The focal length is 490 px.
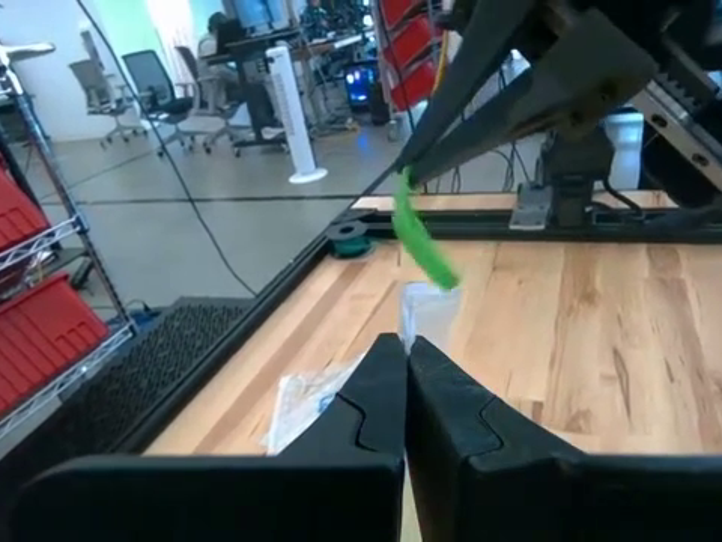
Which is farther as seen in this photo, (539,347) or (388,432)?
(539,347)

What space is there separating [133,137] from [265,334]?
190.49 inches

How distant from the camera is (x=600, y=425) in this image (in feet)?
1.34

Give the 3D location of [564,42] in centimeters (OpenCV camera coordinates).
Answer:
(6.5, -7.3, 15.6)

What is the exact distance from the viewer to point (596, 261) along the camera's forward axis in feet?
2.08

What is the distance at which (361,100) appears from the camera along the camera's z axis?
166.43 inches

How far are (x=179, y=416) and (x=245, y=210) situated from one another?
288.1 centimetres

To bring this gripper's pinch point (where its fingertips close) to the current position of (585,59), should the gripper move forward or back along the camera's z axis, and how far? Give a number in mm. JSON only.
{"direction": "forward", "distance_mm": 46}

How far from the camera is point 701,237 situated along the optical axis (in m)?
0.62

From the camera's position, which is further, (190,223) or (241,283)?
(190,223)

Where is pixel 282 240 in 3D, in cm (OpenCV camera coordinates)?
(-44.4, -17.2, 272.9)

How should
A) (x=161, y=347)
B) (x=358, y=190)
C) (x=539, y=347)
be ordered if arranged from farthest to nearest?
(x=358, y=190) > (x=161, y=347) > (x=539, y=347)

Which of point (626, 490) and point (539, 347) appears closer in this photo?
point (626, 490)

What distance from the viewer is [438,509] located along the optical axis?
0.239 feet

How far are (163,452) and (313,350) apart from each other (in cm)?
19.3

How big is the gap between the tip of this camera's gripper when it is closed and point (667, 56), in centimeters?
14.1

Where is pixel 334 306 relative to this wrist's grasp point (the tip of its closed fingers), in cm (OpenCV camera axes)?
(-4.6, 2.7, 54.7)

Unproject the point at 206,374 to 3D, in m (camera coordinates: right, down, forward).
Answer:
(-0.180, 0.120, 0.565)

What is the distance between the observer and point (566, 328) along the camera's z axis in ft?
1.73

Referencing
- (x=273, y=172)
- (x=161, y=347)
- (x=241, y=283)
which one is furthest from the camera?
(x=273, y=172)

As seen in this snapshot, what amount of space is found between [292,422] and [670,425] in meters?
0.33

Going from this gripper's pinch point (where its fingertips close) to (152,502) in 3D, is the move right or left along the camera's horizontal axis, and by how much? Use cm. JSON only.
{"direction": "left", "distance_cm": 2.5}

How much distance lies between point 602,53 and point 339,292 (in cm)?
55.4

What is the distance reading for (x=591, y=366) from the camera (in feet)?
1.55

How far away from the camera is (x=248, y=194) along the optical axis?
3.57 metres

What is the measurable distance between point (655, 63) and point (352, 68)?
4.32m

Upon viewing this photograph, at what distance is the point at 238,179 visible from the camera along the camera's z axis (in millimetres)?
3951
